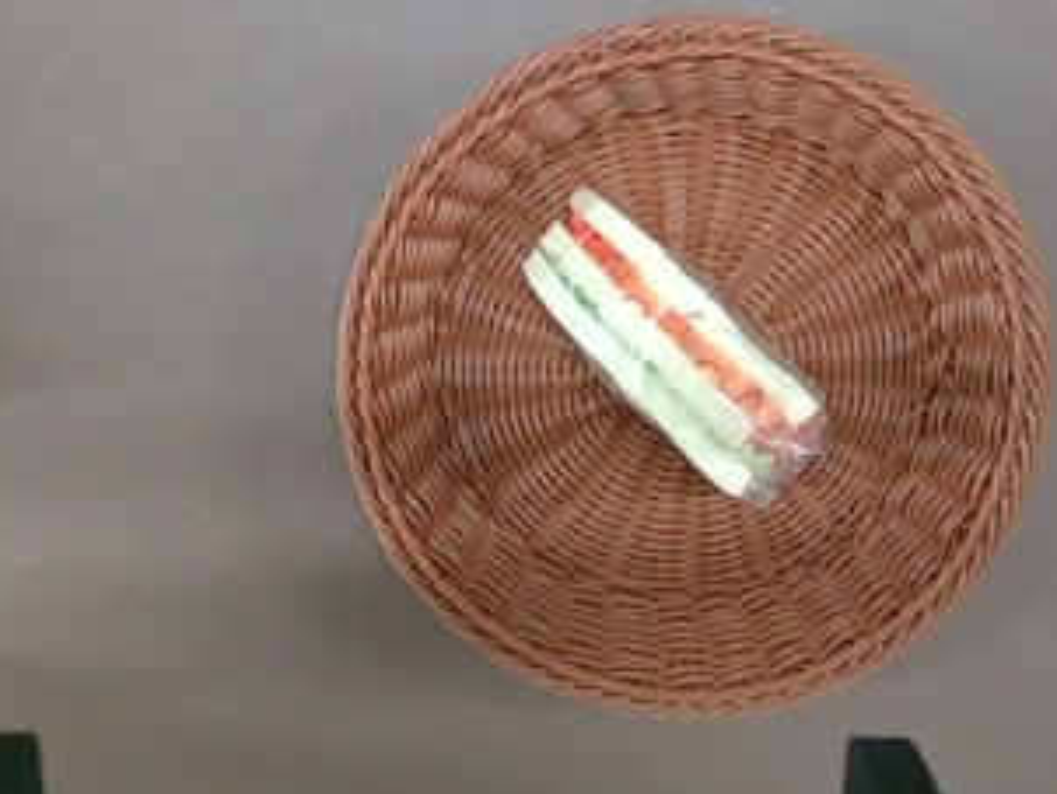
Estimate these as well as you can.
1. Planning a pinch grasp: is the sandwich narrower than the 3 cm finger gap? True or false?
False.
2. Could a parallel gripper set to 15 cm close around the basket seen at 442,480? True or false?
False.
